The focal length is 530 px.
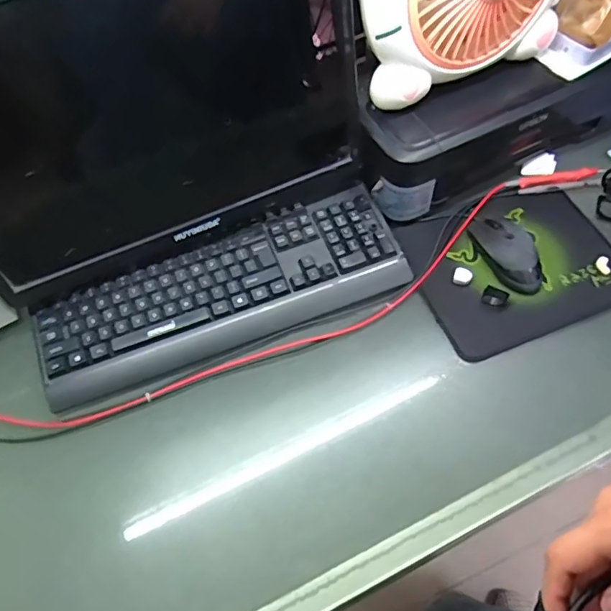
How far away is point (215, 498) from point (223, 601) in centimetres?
9.3

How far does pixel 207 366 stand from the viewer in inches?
23.83

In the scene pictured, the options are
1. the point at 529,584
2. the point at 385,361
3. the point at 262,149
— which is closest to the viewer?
the point at 385,361

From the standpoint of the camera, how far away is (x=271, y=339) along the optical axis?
62.2 centimetres

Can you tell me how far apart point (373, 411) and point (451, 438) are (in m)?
0.086

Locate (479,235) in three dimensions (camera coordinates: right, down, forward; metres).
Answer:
(0.216, -0.087, 0.659)

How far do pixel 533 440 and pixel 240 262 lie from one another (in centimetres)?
37.9

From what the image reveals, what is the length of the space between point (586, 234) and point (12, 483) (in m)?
0.730

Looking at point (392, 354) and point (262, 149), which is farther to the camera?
point (262, 149)

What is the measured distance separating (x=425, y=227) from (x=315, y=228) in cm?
14.8

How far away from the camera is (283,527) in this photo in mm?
522

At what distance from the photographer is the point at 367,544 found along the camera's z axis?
20.06 inches

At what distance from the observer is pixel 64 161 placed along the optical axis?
1341 mm

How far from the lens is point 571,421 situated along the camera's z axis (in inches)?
22.18

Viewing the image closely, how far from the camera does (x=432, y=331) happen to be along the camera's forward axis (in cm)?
61.7

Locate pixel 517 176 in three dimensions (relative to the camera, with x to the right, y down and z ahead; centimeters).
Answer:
(29.0, -17.6, 72.4)

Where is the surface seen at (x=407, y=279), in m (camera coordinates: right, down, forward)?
(0.125, -0.031, 0.648)

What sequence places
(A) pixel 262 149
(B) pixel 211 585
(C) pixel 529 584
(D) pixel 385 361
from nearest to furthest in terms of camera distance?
(B) pixel 211 585 → (D) pixel 385 361 → (A) pixel 262 149 → (C) pixel 529 584

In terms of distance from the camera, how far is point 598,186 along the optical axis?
0.705 meters

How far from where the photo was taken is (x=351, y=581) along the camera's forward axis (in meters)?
0.497

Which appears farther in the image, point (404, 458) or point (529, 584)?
point (529, 584)

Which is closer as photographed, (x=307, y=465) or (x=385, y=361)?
(x=307, y=465)

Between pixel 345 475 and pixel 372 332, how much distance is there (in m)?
0.165
